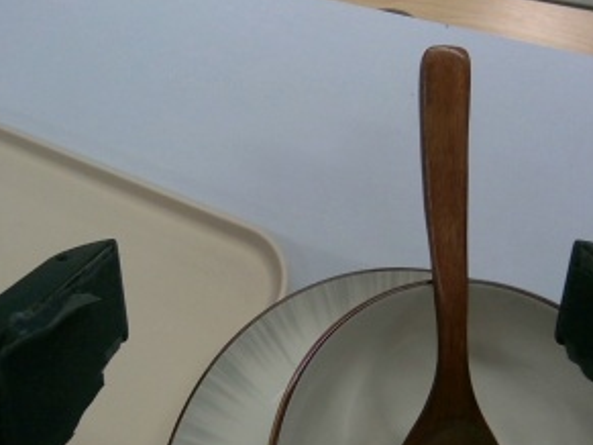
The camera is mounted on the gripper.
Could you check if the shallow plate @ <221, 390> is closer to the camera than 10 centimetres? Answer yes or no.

No

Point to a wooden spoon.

<447, 237>

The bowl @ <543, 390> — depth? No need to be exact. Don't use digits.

Fifteen centimetres

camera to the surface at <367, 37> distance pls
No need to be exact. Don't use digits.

Thirty-four centimetres

